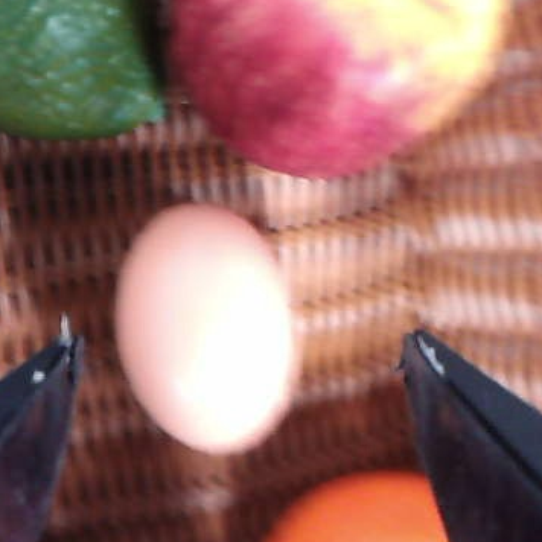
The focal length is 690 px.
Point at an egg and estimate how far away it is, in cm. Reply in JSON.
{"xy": [204, 326], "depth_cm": 15.8}
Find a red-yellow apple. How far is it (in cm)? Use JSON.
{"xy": [340, 5], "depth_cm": 12.9}
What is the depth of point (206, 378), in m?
0.16
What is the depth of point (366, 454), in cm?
20.5
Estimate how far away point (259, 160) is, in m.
0.16
